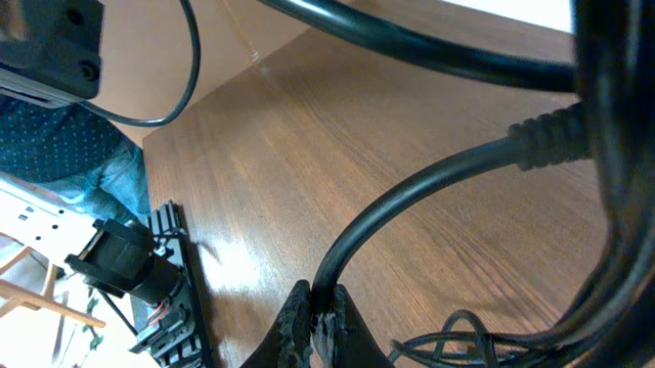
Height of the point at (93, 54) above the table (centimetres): 36.3
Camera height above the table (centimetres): 39.2
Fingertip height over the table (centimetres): 30.4
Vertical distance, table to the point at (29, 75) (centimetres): 37.2
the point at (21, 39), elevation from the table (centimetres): 38.0
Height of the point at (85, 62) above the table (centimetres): 36.3
